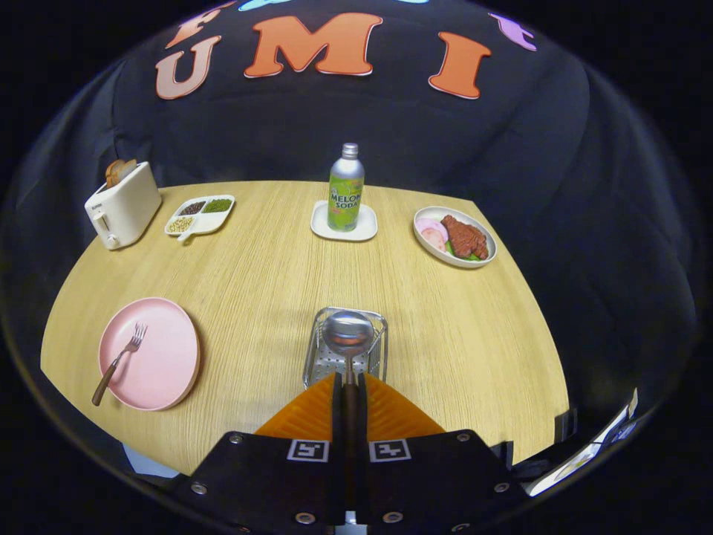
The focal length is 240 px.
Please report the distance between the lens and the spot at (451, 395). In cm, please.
Somewhere near 25.8 cm.
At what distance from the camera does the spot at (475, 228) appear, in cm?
49.5 cm.
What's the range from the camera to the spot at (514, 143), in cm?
That's 53.4 cm.
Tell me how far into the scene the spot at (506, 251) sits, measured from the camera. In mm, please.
The depth is 502 mm.
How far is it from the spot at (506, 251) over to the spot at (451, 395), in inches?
16.2 in or so.
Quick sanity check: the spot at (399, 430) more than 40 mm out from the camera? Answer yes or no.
yes
